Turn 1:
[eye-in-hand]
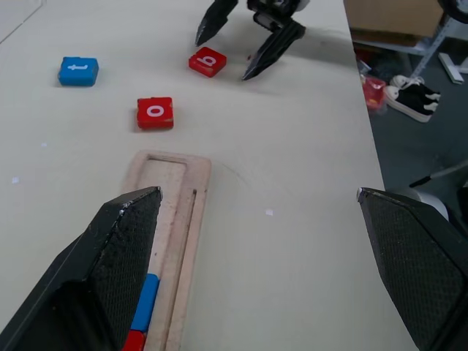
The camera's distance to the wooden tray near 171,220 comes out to 20 cm.
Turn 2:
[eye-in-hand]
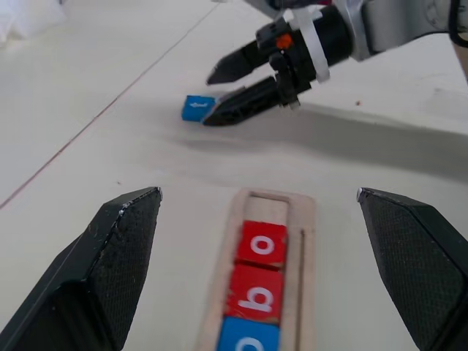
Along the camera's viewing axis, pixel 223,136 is 28 cm out.
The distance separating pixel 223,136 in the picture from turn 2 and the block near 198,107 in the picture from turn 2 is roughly 4 cm.
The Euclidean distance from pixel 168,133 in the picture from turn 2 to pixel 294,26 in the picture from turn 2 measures 15 cm.
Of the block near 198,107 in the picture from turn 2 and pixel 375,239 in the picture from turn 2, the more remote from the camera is the block near 198,107 in the picture from turn 2.
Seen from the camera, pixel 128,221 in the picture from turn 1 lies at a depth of 8 cm.
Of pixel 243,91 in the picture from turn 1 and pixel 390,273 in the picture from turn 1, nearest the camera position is pixel 390,273 in the picture from turn 1.
